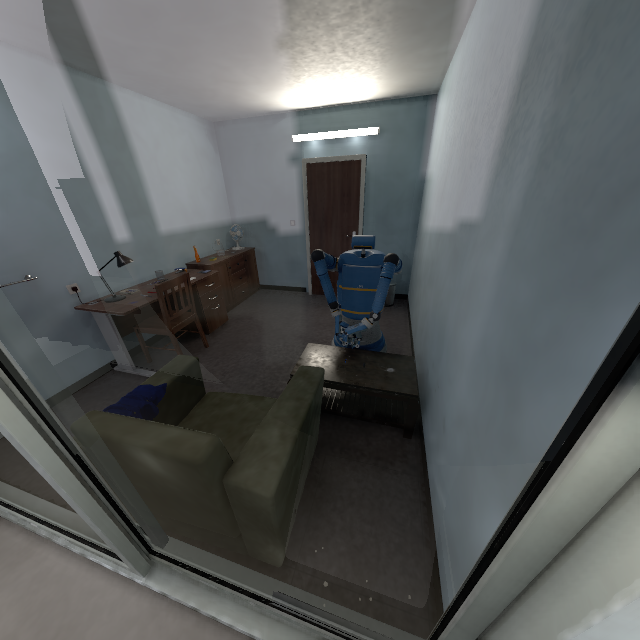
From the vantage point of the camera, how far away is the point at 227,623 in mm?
976

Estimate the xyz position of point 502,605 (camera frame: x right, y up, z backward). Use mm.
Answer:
(354, -553, -468)

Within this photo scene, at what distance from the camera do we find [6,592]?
1.115 m

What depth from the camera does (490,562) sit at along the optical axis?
1.416 feet

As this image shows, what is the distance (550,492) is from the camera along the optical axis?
12.31 inches

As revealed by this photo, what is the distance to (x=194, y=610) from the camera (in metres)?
1.052

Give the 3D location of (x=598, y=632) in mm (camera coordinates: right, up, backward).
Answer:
(353, -396, -306)

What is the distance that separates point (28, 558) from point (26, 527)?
0.518 ft

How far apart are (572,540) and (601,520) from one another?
72 millimetres

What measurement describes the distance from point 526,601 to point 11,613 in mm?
1991

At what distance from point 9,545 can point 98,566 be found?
0.551m

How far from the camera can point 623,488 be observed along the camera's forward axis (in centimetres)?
28.2

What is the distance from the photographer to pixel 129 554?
3.312 feet

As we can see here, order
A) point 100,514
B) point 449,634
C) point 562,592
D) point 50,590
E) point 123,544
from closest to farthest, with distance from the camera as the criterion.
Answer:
point 562,592 → point 449,634 → point 100,514 → point 123,544 → point 50,590

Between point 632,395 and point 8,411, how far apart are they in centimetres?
119.9

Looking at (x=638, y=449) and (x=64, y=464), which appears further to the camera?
(x=64, y=464)

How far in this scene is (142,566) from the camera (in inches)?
42.37

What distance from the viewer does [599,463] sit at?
273 millimetres

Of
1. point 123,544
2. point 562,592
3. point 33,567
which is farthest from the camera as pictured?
point 33,567

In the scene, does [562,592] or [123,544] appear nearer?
[562,592]

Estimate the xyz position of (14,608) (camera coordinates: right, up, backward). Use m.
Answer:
(-1.354, -1.279, -1.070)

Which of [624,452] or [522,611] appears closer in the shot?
[624,452]

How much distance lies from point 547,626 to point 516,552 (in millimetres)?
108
